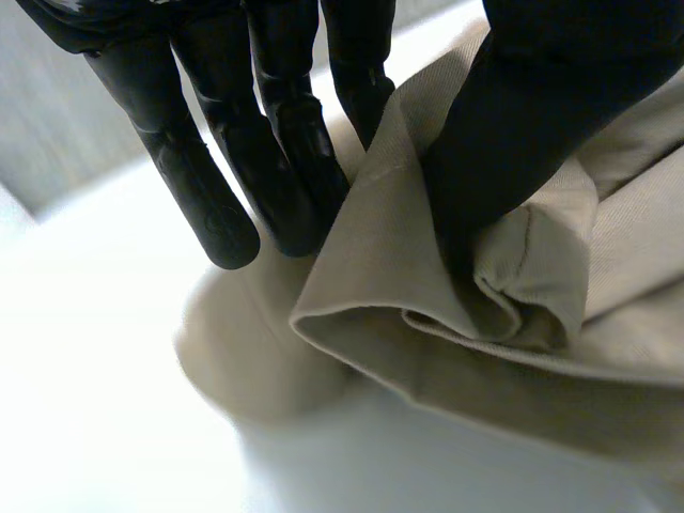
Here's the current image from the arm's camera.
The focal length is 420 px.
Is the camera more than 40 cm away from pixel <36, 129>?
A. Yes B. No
A
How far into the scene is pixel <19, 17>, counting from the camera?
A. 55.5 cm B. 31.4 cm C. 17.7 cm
A
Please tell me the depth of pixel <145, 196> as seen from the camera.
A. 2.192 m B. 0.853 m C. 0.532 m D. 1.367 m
C
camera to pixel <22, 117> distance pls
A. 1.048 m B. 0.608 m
B
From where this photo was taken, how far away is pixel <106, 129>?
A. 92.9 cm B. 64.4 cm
B
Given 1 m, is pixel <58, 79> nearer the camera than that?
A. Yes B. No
A
